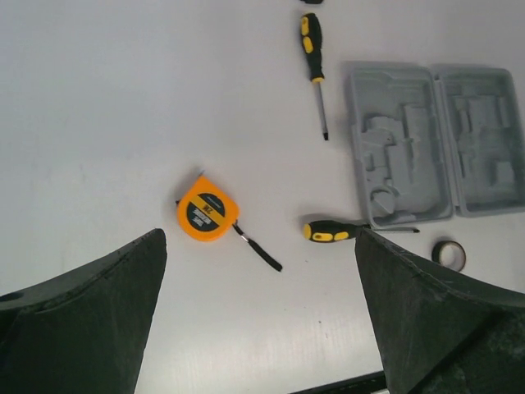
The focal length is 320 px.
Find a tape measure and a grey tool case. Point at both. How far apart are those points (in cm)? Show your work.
Tape measure: pixel (207, 213), depth ~ 33.3 cm
Grey tool case: pixel (438, 135), depth ~ 41.0 cm
Difference in the image plane ~ 30.1 cm
Depth difference = 41.0 - 33.3 = 7.7 cm
Straight-line distance = sqrt(difference in the image plane**2 + depth difference**2) = sqrt(30.1**2 + 7.7**2) = 31.1 cm
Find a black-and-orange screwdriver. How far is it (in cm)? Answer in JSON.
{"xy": [310, 26], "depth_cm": 38.4}
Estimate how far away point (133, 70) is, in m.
0.35
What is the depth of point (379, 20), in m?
0.43
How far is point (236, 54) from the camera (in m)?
0.38
